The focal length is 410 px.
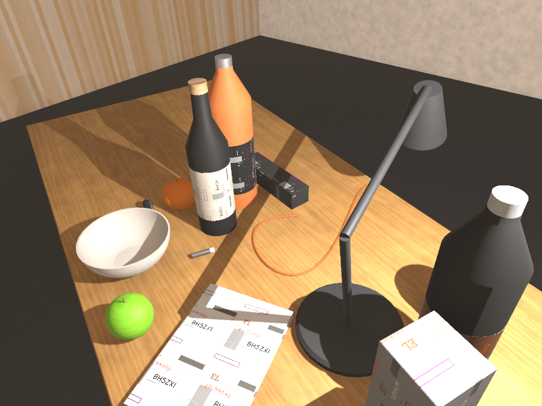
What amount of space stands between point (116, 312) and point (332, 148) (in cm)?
194.0

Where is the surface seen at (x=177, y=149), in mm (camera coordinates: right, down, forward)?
(-248, -142, 1084)

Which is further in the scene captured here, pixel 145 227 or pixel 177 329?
pixel 145 227

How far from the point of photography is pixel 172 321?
64.9 cm

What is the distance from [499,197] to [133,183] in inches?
31.56

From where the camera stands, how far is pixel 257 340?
0.599 metres

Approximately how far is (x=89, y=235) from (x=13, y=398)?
86.6cm

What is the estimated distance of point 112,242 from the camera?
2.558 ft

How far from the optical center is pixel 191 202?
33.87 inches

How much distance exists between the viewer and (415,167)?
2187mm

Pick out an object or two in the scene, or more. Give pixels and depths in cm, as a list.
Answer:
- battery (202, 252): 75.7 cm
- bowl (124, 242): 78.8 cm
- bottle (482, 271): 38.7 cm

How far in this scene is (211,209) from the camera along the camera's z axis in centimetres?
76.4

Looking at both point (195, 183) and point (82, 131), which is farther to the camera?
point (82, 131)

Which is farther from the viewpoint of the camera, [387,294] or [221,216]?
[221,216]

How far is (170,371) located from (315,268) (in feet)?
0.973

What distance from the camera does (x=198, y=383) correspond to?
550 mm

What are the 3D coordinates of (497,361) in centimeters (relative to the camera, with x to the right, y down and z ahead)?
(32.1, 22.5, 57.5)

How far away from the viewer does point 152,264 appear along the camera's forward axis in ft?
2.293
